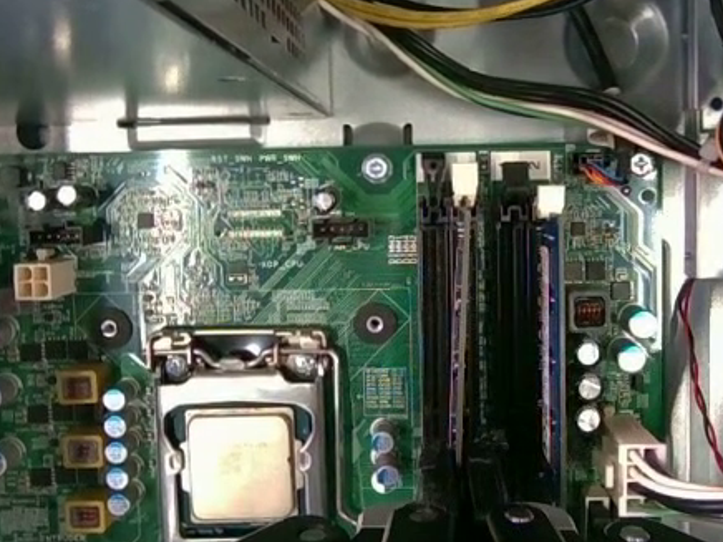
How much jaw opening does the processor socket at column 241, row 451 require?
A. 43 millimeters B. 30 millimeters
B
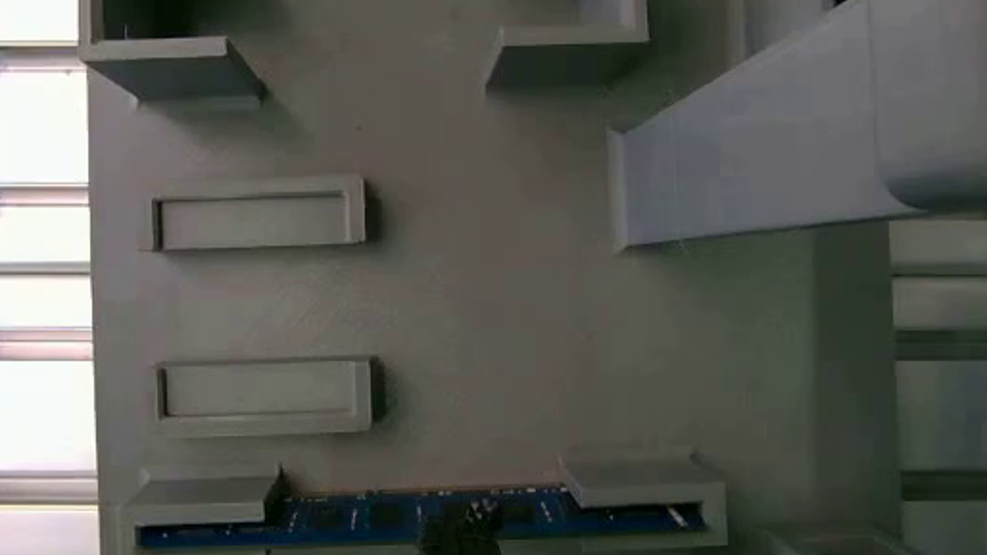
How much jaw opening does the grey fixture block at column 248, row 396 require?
18 millimeters.
